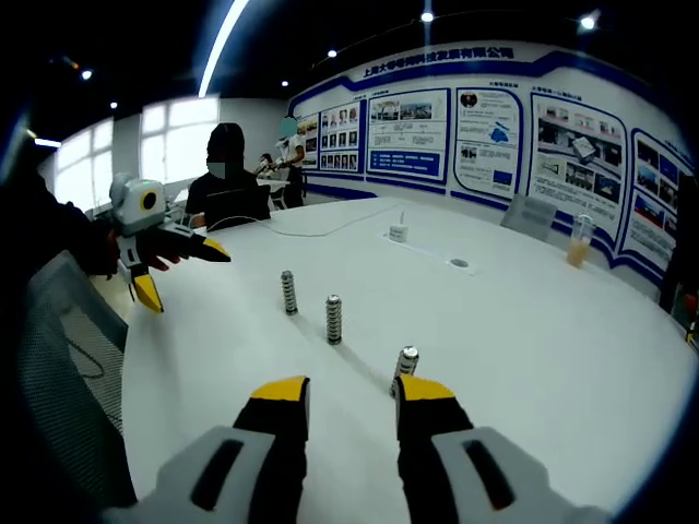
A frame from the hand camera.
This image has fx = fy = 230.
Looking at the spot at pixel (517,429) and the spot at pixel (204,301), the one further back is the spot at pixel (204,301).
From where the picture was taken, the spot at pixel (333,186) is about 361 centimeters away.
Comparing the spot at pixel (230,94) with the spot at pixel (433,399), the nearer to the camera is the spot at pixel (433,399).
The spot at pixel (425,84) lies at roughly 181 centimeters from the camera.
From the lens, the spot at pixel (544,338) is about 23 centimeters away.
